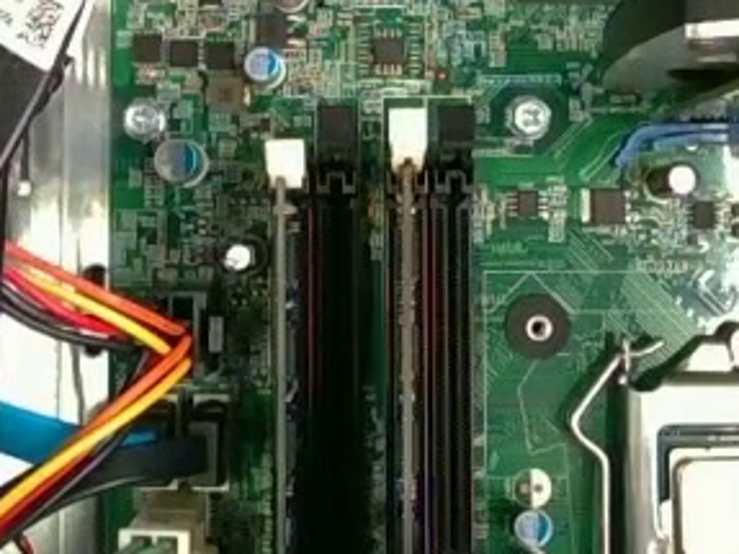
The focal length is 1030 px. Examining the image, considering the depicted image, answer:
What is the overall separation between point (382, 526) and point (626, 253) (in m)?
0.067

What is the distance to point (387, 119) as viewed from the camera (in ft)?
0.621

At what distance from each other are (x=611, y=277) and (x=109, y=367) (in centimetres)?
9.5

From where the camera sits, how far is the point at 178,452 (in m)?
0.164

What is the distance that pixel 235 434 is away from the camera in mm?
190

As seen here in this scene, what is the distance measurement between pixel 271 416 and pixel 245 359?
11mm

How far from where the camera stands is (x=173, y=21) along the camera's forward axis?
187 millimetres

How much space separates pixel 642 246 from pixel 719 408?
0.032m

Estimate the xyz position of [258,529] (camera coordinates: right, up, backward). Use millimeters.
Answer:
(-20, -46, -191)

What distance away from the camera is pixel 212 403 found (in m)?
0.183

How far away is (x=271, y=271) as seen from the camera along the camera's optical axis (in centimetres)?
18.4

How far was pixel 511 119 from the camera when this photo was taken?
0.624 feet

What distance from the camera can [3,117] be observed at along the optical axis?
0.387ft

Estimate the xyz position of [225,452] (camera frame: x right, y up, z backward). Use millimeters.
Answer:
(-25, -30, -181)

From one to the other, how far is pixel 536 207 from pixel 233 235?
0.057 meters

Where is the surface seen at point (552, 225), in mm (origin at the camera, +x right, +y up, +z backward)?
(34, 10, -192)

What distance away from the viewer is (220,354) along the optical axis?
188 millimetres
